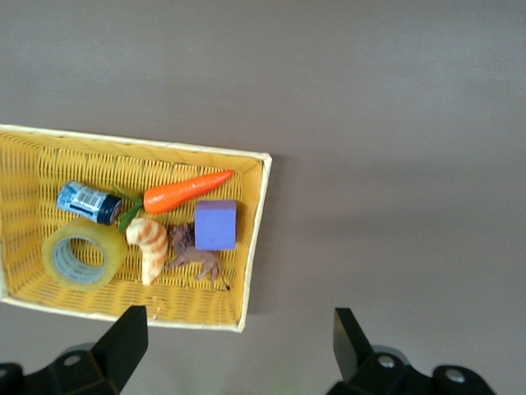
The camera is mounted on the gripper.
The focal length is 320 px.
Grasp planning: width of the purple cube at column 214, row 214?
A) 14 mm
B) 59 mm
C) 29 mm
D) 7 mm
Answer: B
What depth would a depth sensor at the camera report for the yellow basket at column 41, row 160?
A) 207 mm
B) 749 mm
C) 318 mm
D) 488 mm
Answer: D
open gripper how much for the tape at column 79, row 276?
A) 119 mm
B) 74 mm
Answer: A
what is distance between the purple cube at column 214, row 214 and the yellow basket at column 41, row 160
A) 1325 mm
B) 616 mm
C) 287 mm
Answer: C
